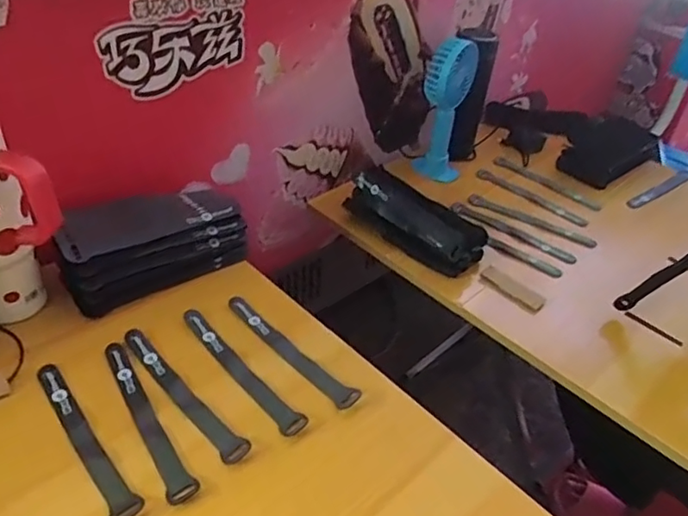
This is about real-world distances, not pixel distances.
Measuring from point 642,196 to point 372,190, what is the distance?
1.455 feet

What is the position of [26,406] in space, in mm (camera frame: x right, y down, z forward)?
(-294, 138, 525)

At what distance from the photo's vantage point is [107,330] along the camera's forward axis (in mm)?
601

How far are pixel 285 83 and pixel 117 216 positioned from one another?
29.7 cm

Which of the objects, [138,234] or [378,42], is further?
[378,42]

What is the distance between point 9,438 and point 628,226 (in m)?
0.93

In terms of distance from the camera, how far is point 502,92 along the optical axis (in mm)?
1167

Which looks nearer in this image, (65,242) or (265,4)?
(65,242)

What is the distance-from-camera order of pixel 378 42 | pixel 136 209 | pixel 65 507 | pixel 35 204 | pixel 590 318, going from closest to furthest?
1. pixel 65 507
2. pixel 35 204
3. pixel 136 209
4. pixel 590 318
5. pixel 378 42

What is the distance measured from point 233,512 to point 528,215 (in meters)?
0.65

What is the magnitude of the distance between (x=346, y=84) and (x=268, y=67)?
0.523 ft

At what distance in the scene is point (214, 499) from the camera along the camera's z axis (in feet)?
1.53

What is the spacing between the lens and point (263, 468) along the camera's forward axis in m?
0.49

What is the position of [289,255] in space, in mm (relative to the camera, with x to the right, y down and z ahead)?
(-94, -4, 976)

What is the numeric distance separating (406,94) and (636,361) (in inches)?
21.53

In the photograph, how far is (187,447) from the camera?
0.50 meters

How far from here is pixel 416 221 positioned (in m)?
0.77

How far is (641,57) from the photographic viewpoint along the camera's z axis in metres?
1.37

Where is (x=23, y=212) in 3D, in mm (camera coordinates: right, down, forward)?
(-311, -44, 550)

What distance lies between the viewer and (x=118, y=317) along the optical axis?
619 millimetres

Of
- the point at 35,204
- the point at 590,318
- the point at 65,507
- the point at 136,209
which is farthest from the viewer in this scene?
the point at 590,318

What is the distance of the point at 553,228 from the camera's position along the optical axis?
2.877 ft
